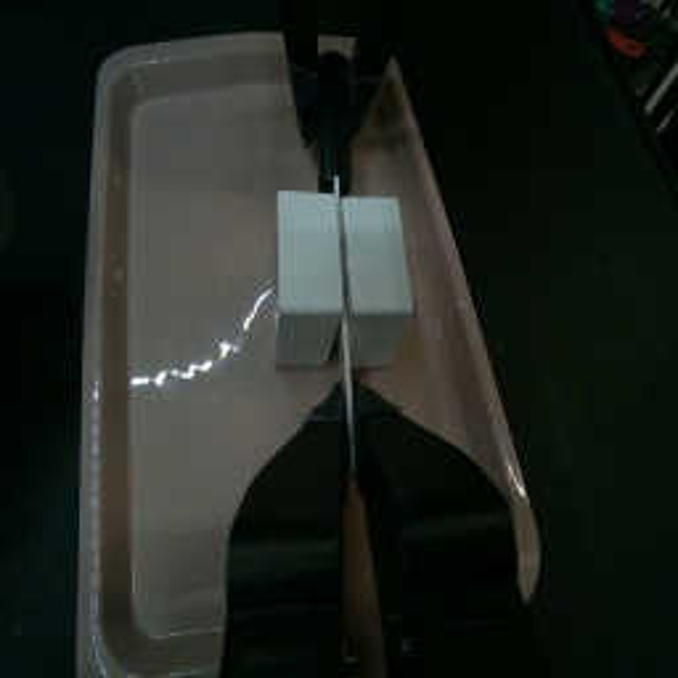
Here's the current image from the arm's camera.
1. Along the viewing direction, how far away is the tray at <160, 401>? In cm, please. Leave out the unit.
15.2
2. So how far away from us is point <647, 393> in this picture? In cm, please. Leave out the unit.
18.7
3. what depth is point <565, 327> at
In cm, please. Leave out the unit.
19.2
